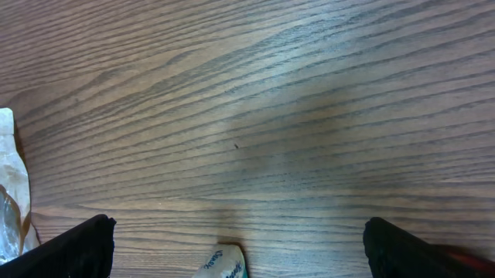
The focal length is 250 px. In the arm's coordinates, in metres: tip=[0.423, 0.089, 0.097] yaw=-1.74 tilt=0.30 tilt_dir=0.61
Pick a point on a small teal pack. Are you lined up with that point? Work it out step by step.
Small teal pack: at (224, 266)
Where the gripper would land: (274, 155)
Error right in the image ≈ -0.034 m
Error up in the image ≈ -0.083 m
Image right, in the arm's axes = (cos(yaw), sin(yaw)) = (cos(-1.74), sin(-1.74)) = (-0.168, -0.986)
Image up, in the arm's axes = (-sin(yaw), cos(yaw)) = (0.986, -0.168)
Move = error right * image right + error up * image up = -0.034 * (-0.168, -0.986) + (-0.083) * (0.986, -0.168) = (-0.076, 0.047) m
Goal = tip + move = (0.423, 0.089) + (-0.076, 0.047) = (0.347, 0.136) m
Distance to move = sqrt((-0.076)^2 + 0.047^2) = 0.089 m
Lined up (within 0.02 m)? 0.089 >= 0.02, so no
